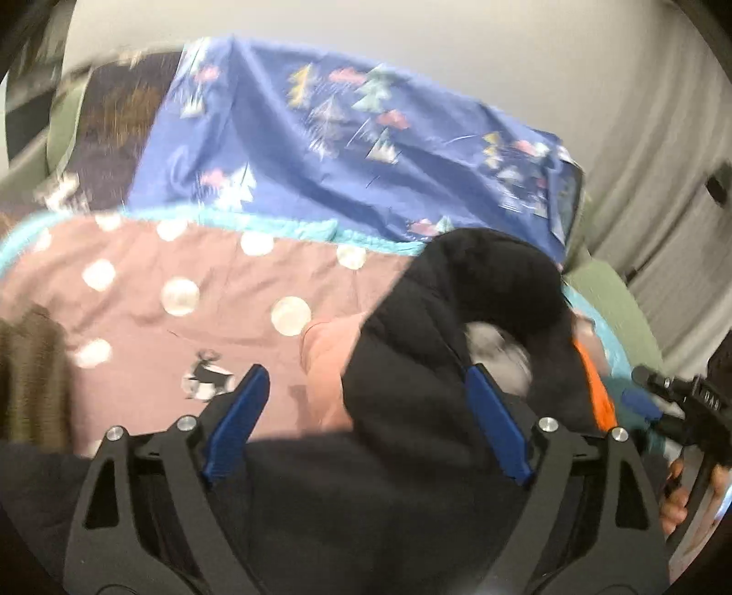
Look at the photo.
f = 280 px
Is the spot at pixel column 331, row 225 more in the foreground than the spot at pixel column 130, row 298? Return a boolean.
false
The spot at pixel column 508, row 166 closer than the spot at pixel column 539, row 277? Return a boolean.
false
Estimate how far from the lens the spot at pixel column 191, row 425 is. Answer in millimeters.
62 mm
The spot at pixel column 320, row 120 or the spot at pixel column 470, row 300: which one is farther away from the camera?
the spot at pixel column 320, row 120
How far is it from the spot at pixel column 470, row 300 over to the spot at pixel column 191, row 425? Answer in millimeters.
221 mm
